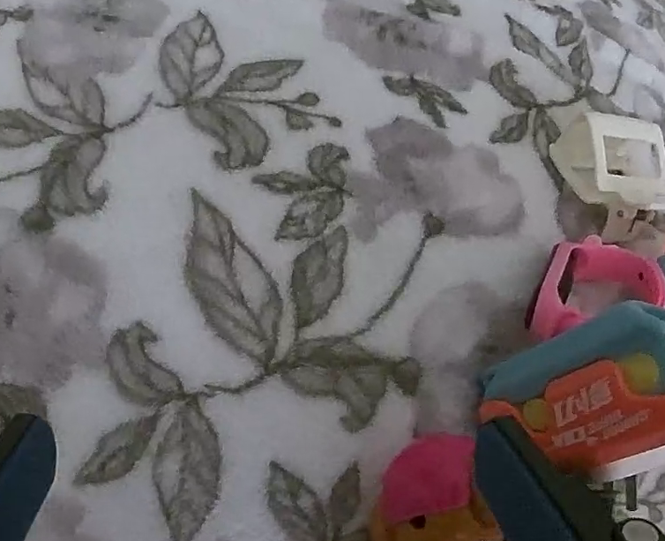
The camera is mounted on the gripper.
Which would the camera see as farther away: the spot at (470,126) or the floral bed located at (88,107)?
The spot at (470,126).

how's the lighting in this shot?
fairly dim and muted

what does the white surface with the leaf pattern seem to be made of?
it looks like a soft, fuzzy fabric, like a plush blanket.

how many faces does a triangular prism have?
five faces

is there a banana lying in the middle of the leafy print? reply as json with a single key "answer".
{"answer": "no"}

